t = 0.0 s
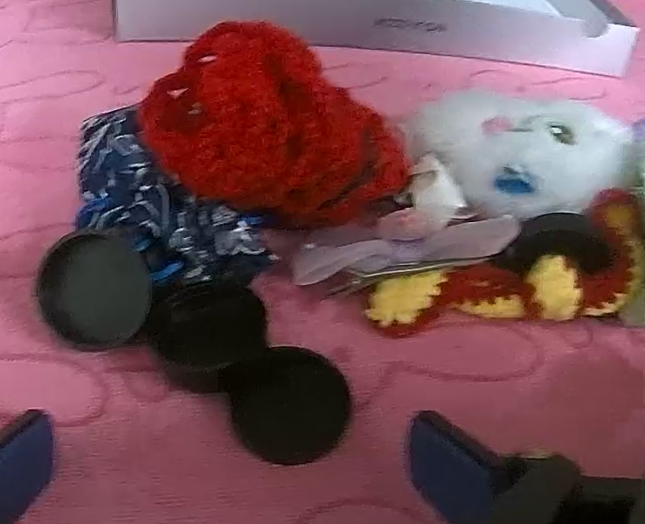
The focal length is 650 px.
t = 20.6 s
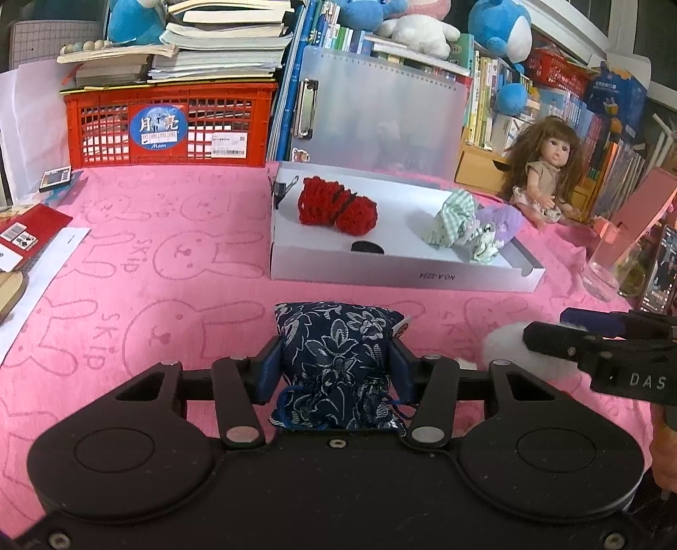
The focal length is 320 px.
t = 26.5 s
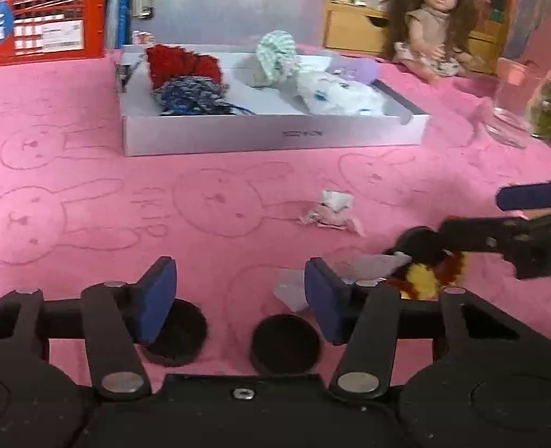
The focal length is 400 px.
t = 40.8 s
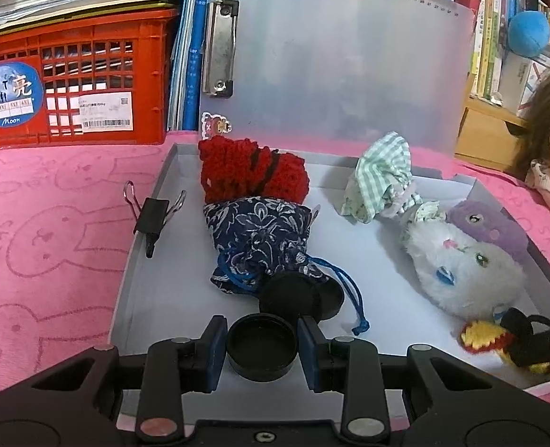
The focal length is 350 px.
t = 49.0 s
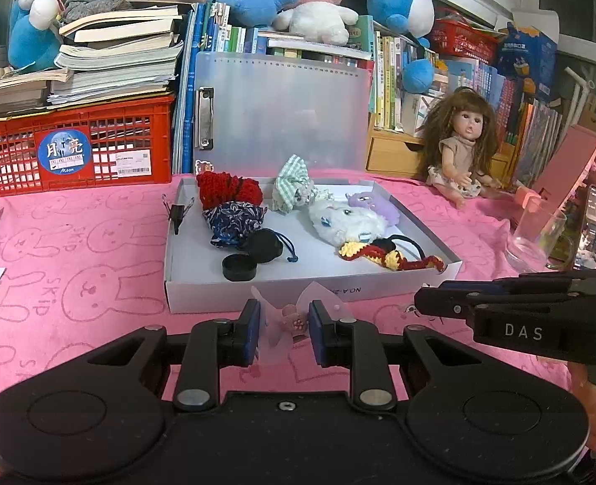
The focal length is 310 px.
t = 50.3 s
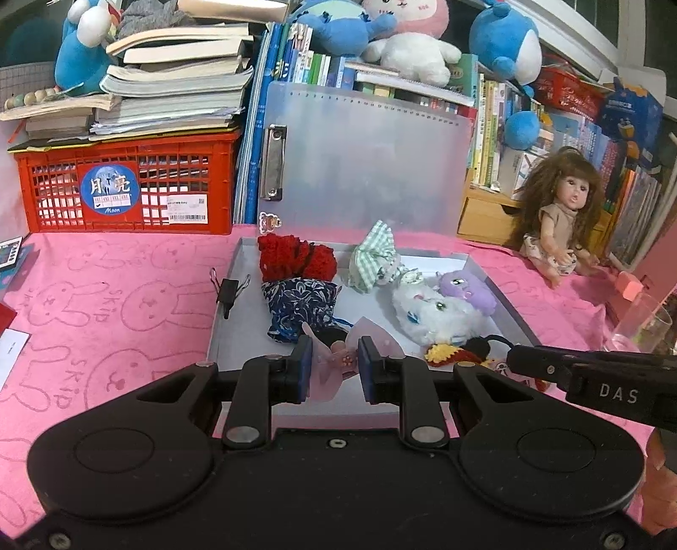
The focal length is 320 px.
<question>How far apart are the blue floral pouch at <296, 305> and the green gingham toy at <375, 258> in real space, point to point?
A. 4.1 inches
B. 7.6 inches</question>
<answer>A. 4.1 inches</answer>
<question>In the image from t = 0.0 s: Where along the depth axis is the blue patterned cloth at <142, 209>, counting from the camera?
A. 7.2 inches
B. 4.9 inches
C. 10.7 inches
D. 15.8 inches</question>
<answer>A. 7.2 inches</answer>
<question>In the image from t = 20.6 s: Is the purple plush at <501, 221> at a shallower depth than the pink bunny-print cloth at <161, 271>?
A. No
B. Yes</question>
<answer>A. No</answer>
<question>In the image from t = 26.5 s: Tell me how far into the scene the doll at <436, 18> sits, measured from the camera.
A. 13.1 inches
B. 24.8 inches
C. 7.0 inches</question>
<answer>B. 24.8 inches</answer>
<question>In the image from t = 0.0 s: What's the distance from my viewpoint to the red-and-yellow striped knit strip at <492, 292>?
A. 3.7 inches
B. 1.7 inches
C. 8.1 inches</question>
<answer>C. 8.1 inches</answer>
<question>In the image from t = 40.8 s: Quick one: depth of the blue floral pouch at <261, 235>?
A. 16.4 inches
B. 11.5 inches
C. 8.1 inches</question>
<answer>C. 8.1 inches</answer>
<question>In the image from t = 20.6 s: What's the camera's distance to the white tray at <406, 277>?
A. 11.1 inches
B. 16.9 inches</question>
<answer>A. 11.1 inches</answer>
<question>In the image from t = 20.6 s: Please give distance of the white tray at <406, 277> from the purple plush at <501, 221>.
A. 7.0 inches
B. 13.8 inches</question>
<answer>A. 7.0 inches</answer>
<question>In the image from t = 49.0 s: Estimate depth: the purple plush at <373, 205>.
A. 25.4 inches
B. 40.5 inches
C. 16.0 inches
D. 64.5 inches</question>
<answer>C. 16.0 inches</answer>
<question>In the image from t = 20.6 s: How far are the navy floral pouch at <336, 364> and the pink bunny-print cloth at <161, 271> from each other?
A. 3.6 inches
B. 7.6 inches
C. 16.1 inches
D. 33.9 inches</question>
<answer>B. 7.6 inches</answer>
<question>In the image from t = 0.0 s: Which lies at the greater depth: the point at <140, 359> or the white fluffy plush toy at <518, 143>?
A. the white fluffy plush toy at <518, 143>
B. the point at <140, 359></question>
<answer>A. the white fluffy plush toy at <518, 143></answer>
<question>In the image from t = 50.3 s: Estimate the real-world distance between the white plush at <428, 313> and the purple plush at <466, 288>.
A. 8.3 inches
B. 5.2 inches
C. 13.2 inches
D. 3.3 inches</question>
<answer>D. 3.3 inches</answer>
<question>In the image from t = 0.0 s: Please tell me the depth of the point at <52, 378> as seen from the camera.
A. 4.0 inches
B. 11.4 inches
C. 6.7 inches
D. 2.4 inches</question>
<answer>C. 6.7 inches</answer>
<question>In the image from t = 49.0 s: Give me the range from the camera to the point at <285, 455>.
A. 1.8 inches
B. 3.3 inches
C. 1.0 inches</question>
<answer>A. 1.8 inches</answer>
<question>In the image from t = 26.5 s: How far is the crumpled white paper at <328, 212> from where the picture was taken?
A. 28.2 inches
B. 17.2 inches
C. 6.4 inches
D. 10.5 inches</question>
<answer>D. 10.5 inches</answer>
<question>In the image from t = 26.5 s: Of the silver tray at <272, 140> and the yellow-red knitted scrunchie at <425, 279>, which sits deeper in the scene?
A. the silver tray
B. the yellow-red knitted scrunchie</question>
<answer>A. the silver tray</answer>
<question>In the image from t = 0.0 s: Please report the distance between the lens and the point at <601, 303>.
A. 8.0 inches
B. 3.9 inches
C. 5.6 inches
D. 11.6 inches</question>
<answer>A. 8.0 inches</answer>
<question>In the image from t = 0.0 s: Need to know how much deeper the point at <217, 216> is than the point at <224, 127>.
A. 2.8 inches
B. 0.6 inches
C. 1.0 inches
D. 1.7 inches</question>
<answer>C. 1.0 inches</answer>
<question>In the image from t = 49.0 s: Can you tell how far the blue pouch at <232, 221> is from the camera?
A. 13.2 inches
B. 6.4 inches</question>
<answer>A. 13.2 inches</answer>
